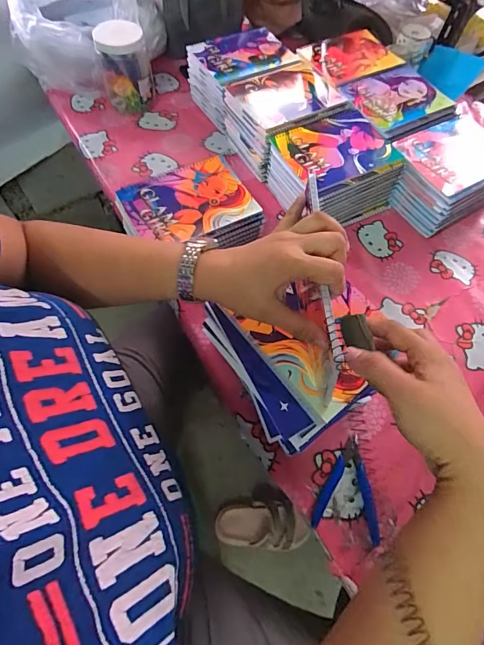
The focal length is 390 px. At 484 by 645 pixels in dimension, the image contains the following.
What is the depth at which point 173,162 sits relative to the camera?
76.5 centimetres

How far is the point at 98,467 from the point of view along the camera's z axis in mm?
278

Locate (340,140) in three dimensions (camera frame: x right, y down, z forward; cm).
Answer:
(18.1, -33.5, 65.8)

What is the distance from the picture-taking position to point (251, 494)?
1.163 meters

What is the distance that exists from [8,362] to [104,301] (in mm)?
146

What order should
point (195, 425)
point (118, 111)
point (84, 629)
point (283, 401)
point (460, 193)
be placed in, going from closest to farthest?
1. point (84, 629)
2. point (283, 401)
3. point (460, 193)
4. point (118, 111)
5. point (195, 425)

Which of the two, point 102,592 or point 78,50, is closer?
point 102,592

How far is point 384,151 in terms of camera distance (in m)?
0.648

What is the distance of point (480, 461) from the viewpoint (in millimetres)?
261

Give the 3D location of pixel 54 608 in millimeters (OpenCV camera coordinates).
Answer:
(-85, 129, 213)

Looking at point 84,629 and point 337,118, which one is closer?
point 84,629

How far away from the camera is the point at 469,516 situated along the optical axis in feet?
0.827

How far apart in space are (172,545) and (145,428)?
0.087 metres

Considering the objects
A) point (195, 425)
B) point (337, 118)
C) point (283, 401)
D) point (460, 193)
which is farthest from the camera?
point (195, 425)

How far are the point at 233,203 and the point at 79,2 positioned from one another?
598 millimetres

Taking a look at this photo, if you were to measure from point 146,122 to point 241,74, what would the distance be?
232mm

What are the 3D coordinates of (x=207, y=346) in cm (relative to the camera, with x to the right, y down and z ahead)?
(-4.8, 2.7, 62.1)

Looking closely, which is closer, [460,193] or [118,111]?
[460,193]

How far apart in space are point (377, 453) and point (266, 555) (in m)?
0.721

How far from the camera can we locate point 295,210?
15.28 inches

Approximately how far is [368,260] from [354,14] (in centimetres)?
76.0

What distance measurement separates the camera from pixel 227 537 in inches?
44.34

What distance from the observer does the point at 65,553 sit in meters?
0.231
